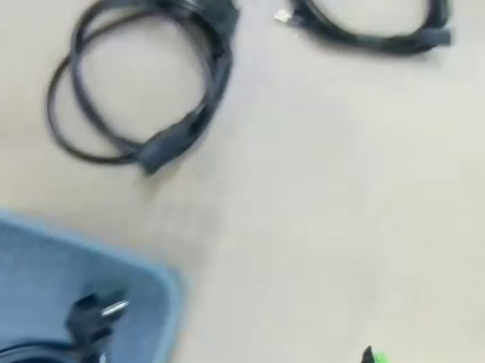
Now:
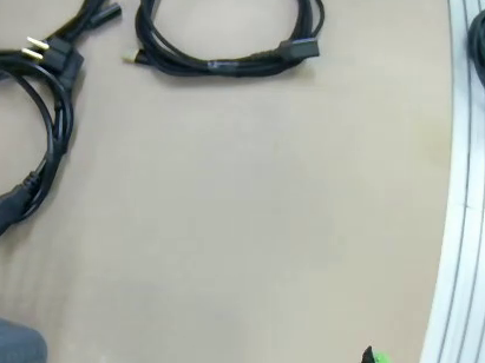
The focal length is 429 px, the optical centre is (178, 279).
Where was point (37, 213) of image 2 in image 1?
[184, 155]
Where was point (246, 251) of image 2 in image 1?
[382, 212]
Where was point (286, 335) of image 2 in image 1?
[408, 291]
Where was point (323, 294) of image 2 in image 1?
[441, 258]
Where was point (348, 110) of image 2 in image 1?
[469, 98]
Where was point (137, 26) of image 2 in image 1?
out of view
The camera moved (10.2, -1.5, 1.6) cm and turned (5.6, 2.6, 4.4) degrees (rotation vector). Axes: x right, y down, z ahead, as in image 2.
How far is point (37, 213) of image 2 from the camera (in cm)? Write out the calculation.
In image 1: (184, 155)
Lens distortion: too large to triangulate
Depth ≈ 34.3 cm
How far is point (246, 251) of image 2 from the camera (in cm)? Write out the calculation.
In image 1: (382, 212)
Lens distortion: too large to triangulate
Depth ≈ 32.9 cm
